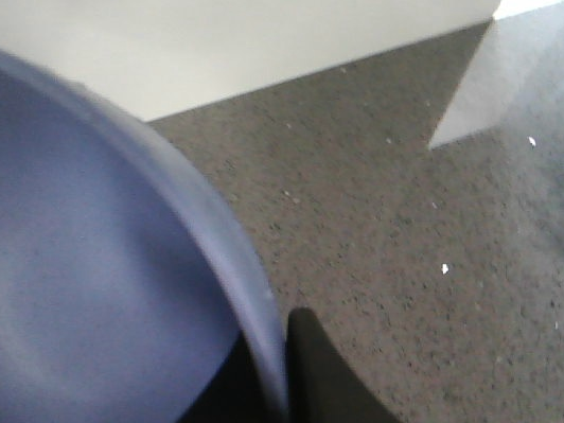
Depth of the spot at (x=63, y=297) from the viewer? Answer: about 15.9 cm
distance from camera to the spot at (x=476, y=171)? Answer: about 45.3 cm
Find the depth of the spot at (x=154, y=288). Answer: about 15.3 cm
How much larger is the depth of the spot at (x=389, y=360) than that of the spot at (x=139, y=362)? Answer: about 23.1 cm
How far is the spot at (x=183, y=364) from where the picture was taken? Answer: about 14.4 cm
